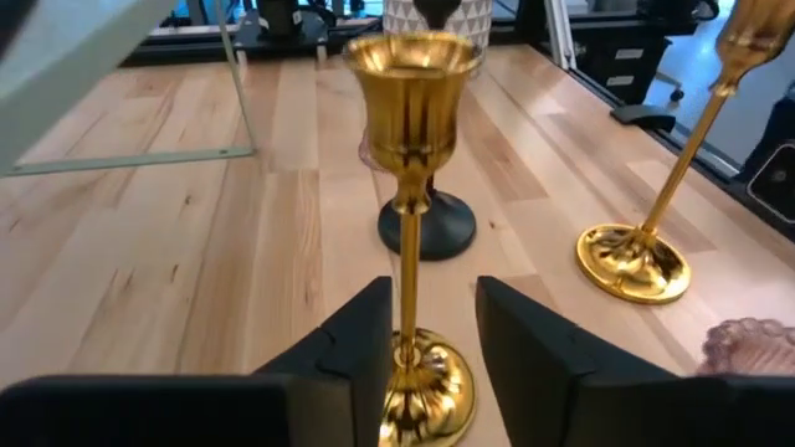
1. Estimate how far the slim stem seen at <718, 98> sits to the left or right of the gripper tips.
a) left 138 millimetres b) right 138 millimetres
b
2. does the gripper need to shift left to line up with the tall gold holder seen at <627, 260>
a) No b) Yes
a
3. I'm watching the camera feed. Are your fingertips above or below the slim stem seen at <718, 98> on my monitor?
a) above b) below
b
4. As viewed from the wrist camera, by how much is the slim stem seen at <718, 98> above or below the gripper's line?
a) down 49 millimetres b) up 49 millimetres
b
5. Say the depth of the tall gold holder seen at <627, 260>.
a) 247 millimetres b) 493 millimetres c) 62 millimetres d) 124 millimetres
a
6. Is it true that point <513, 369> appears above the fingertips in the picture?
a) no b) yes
a
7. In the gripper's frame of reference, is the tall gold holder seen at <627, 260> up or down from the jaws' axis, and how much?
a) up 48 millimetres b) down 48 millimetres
b
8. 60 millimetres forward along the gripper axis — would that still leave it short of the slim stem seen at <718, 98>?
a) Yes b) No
a
